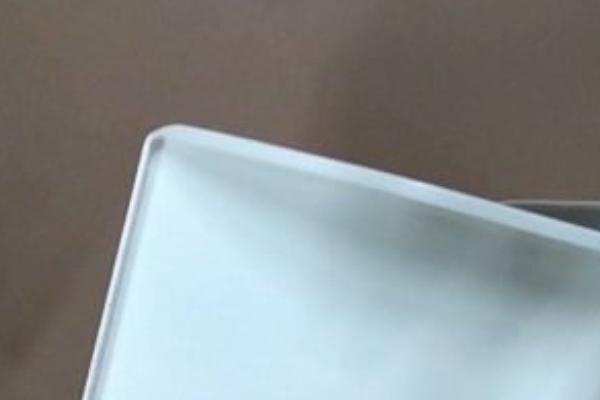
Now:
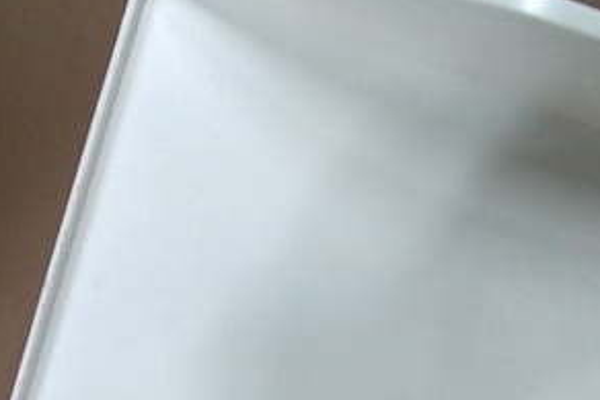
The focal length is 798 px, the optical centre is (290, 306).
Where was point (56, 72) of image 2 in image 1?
[81, 164]
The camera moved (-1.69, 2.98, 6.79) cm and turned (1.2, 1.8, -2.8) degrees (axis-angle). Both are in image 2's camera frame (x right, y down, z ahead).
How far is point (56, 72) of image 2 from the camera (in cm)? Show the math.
Same point in image 1: (81, 164)
Lens distortion: small
With the camera's turn undone = (81, 164) rotated by (-1.2, -1.8, 2.8) degrees = (62, 169)
Parallax in y = 169 - 72 = 97 px
Pixels from centre = 169 - 306 = -137 px
Depth = (focal length · move down - pixels from centre · move ahead) / parallax = (798 · 2.98 - (-137) · 6.79) / 97 = (2378.04 - (-930.23)) / 97 = 3308.27 / 97 = 34.1 cm
